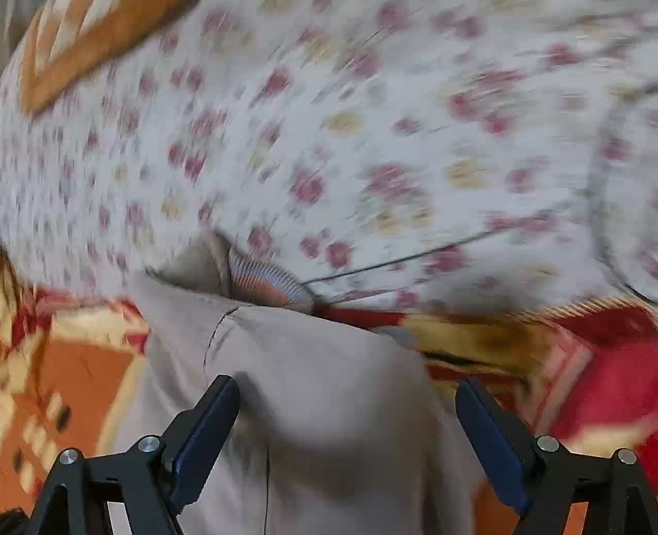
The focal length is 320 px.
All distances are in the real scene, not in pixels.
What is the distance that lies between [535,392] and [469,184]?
161mm

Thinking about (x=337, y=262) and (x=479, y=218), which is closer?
(x=479, y=218)

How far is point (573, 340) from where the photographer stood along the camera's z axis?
0.18m

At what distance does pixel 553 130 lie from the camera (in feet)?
0.60

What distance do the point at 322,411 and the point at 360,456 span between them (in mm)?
22

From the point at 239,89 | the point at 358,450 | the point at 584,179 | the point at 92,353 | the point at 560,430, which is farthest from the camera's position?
the point at 92,353

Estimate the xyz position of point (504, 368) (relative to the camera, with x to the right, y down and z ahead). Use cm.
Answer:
(13.4, 7.5, 20.5)

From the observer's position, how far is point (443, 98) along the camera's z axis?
21.0 centimetres

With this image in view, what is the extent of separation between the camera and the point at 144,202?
0.29m

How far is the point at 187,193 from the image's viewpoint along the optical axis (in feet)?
0.89

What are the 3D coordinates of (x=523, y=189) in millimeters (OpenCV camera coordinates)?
(143, -61, 198)

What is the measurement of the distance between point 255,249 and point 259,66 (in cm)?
17.3

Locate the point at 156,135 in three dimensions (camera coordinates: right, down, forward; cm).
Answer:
(-18.2, -14.3, 27.7)

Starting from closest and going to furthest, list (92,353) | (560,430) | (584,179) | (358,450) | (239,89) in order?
1. (358,450)
2. (560,430)
3. (584,179)
4. (239,89)
5. (92,353)

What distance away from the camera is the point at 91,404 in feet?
0.79

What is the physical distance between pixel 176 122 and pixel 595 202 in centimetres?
38.8

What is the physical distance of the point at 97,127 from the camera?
0.947ft

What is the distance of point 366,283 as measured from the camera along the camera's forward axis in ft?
0.84

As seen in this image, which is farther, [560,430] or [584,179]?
[584,179]

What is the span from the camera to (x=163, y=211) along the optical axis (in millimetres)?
281

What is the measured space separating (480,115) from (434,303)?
0.521 ft

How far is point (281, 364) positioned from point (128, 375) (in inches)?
9.70

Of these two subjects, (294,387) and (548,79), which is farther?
(548,79)
